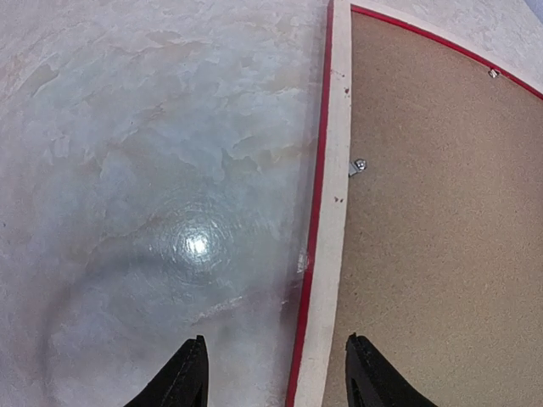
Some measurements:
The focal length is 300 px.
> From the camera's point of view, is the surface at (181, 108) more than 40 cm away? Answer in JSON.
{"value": false}
